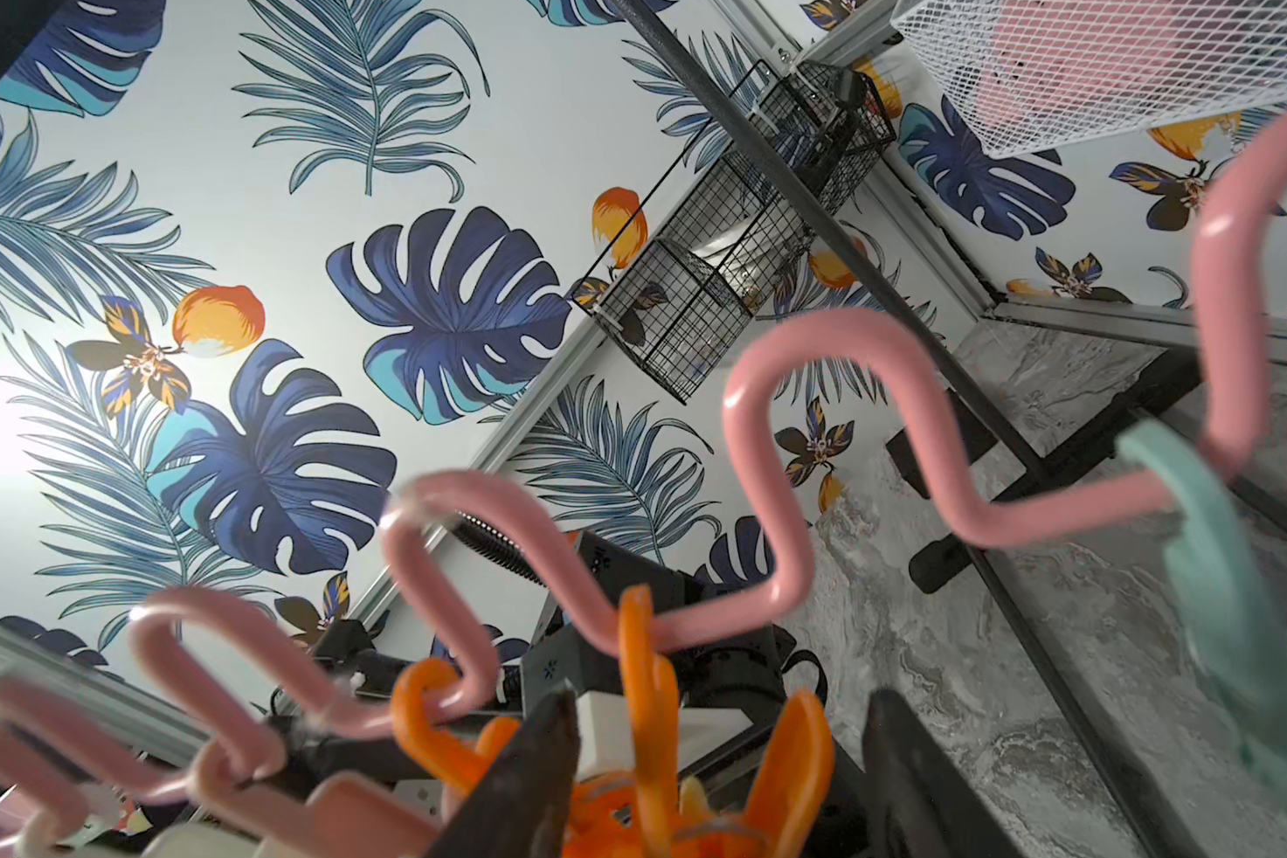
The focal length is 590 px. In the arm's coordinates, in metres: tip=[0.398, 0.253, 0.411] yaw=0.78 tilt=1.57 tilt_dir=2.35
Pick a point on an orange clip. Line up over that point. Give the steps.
Orange clip: at (599, 848)
Spot straight below the gripper: (726, 726)
Offset right in the picture ≈ -0.038 m
Offset up in the picture ≈ 0.000 m
Picture right, in the arm's axes = (cos(yaw), sin(yaw)) = (cos(0.78), sin(0.78)) = (0.711, 0.703)
Picture up, in the arm's axes = (-sin(yaw), cos(yaw)) = (-0.703, 0.711)
Move = offset right · picture right + offset up · picture up = -0.038 · (0.711, 0.703) + 0.000 · (-0.703, 0.711) = (-0.027, -0.027) m
Target = tip + move = (0.398, 0.253) + (-0.027, -0.027) = (0.371, 0.226) m
Distance to move = √((-0.027)² + (-0.027)²) = 0.038 m
Lined up to begin with (within 0.02 m)? 0.038 ≥ 0.02, so no
